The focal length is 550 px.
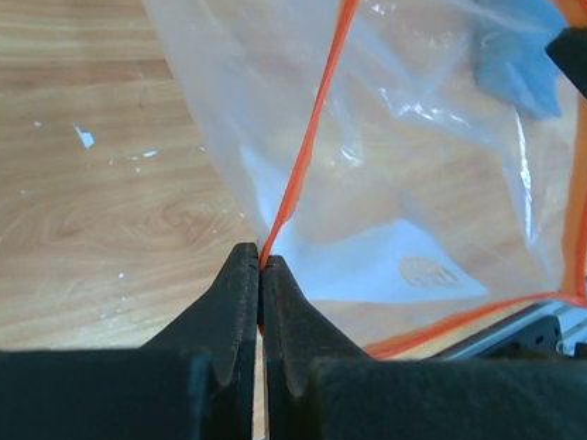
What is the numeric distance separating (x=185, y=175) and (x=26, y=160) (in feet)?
0.328

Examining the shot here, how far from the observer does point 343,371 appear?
0.035m

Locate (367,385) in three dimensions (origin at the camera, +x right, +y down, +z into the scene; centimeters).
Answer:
(0.4, 1.0, 3.4)

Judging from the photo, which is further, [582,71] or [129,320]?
[129,320]

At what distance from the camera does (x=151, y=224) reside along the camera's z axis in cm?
34.7

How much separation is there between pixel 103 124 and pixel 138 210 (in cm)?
5.7

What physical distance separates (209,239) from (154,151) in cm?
7.0

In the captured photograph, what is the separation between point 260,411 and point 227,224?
0.295 metres

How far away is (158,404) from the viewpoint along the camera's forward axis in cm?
3.3

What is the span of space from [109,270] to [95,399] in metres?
0.314

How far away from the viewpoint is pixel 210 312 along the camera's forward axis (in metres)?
0.098

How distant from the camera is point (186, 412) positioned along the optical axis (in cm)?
3.6

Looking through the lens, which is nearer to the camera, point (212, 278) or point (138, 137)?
point (138, 137)

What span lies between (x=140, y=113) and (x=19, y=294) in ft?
0.425

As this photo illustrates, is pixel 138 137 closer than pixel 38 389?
No

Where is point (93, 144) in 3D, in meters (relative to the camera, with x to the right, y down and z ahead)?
(-0.121, -0.046, 0.324)

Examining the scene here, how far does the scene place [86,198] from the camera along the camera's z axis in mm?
322

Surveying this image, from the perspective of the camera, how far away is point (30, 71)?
11.88 inches

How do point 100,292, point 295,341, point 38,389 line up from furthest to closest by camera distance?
point 100,292 → point 295,341 → point 38,389

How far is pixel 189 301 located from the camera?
36.3 centimetres

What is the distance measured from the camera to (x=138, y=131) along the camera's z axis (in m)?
0.342

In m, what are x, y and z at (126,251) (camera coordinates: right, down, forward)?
(-0.103, 0.020, 0.337)

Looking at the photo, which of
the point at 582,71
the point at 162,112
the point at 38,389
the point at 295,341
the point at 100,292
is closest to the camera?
the point at 38,389
